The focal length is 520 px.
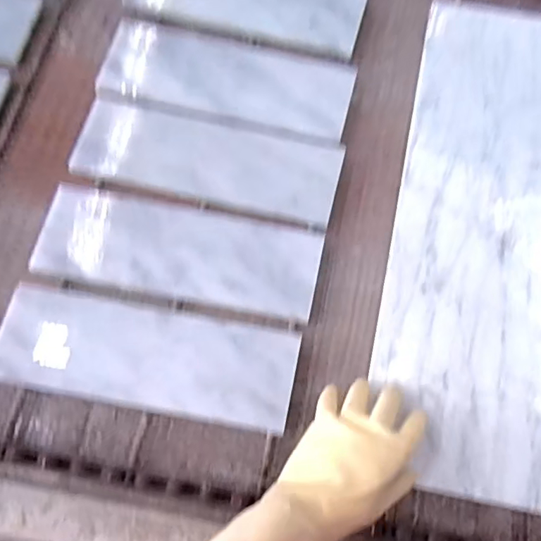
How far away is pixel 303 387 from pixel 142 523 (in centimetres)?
20.5

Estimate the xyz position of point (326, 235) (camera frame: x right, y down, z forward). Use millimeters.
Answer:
(66, -37, 603)

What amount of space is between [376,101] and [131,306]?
1.324 ft

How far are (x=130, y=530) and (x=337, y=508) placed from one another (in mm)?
217

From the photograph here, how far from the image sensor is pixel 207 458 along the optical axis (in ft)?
1.67

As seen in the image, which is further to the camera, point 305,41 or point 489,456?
point 305,41

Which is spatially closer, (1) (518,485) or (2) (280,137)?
(1) (518,485)

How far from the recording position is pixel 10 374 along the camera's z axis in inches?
20.78

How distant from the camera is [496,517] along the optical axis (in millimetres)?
478

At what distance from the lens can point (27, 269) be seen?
58.4cm

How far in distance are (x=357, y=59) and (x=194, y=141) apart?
0.26 metres

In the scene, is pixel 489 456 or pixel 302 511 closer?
pixel 302 511

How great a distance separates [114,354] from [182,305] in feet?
0.29

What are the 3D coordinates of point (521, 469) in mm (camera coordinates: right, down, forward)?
(247, 195, 474)

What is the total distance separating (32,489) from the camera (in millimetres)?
489

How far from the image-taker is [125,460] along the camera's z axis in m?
0.50

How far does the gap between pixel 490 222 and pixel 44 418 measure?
1.739 feet

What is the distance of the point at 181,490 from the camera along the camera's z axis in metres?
0.48

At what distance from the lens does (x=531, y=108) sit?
2.173 feet

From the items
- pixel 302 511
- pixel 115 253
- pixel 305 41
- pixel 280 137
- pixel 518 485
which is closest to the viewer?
pixel 302 511

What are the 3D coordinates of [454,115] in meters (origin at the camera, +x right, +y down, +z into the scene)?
(0.229, -0.187, 0.659)

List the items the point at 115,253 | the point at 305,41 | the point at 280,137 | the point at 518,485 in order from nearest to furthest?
the point at 518,485
the point at 115,253
the point at 280,137
the point at 305,41

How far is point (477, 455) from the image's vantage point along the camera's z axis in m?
0.48
